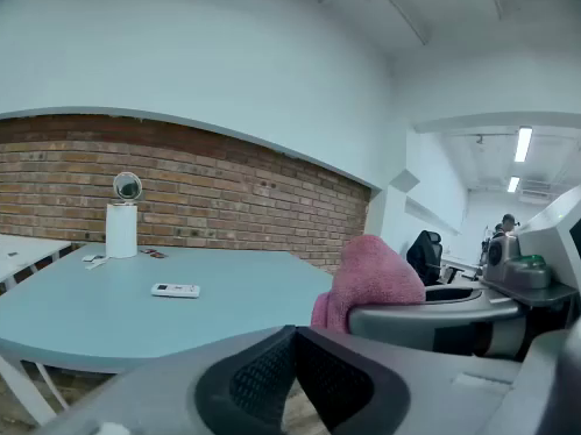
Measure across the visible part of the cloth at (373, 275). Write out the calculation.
True size ~ 7.7 cm
Opposite edges: (316, 299), (407, 262)
Size in pixels = sqrt((407 - 316)**2 + (299 - 262)**2) = 98 px
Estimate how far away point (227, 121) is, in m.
0.780
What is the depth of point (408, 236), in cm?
220.6
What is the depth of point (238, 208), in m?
1.031
